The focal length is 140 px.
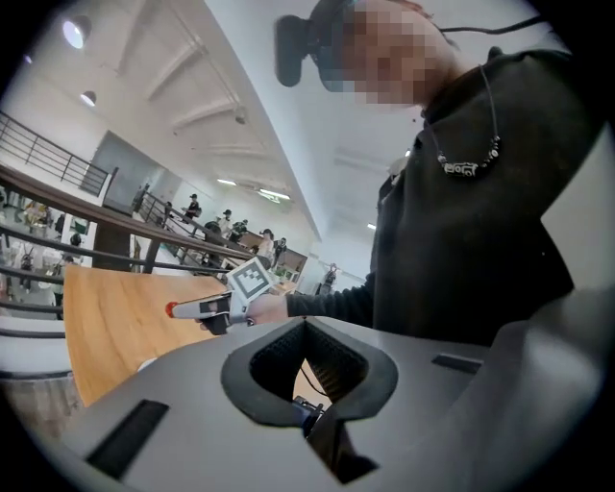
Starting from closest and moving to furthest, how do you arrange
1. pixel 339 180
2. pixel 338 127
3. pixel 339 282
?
pixel 338 127 < pixel 339 180 < pixel 339 282

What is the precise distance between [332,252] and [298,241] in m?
1.05

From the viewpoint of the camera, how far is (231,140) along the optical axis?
2.81m

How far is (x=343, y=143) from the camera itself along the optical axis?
6.425 feet

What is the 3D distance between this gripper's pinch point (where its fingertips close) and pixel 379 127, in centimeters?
233.8

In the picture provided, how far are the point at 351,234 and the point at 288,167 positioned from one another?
307.5cm

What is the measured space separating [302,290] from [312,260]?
88.9 centimetres

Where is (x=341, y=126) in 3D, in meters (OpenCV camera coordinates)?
(0.491, -1.769, 1.684)

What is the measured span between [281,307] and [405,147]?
2.43m

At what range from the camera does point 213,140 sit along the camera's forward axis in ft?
9.69

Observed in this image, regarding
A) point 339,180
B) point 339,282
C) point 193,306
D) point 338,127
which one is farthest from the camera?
point 339,282

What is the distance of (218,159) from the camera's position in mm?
3614

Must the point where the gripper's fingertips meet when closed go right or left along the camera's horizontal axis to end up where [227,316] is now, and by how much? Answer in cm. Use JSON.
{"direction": "left", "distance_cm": 16.1}

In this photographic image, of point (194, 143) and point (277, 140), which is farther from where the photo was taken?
point (194, 143)

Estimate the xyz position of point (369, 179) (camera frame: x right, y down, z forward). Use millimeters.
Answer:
(1153, -1309, 2421)

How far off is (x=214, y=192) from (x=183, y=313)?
593.4cm

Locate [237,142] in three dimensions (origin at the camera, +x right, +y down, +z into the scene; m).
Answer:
(-1.663, -2.568, 2.825)

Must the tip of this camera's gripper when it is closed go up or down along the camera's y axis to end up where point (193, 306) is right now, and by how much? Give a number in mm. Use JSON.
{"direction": "down", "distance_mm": 47}

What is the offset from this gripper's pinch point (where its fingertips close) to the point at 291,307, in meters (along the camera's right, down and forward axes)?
(-0.040, 0.064, 0.174)

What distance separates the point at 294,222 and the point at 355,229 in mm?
1805

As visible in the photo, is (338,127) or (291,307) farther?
(338,127)

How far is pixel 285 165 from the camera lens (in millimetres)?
1329

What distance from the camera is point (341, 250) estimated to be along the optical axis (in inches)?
158.13

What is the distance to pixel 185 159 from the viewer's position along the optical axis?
11.344 feet

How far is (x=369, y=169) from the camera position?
2.21 metres

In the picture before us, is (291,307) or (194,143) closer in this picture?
(291,307)

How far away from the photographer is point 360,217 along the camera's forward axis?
3.72 m
